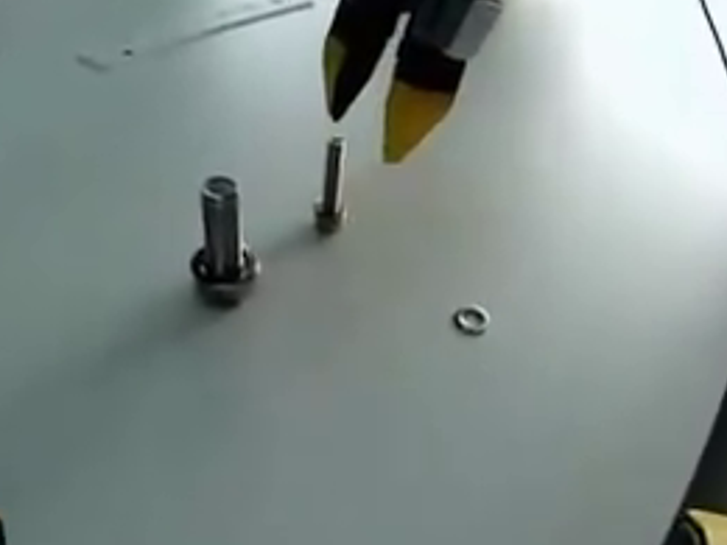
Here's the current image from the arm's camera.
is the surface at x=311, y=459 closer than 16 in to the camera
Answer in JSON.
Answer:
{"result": true}
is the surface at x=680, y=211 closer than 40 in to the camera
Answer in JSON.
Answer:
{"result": true}
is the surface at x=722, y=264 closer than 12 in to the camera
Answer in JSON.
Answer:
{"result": false}
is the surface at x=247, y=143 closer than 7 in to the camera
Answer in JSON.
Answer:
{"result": false}
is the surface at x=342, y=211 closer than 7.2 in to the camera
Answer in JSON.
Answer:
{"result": false}
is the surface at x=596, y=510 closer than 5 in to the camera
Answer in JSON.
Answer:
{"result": false}
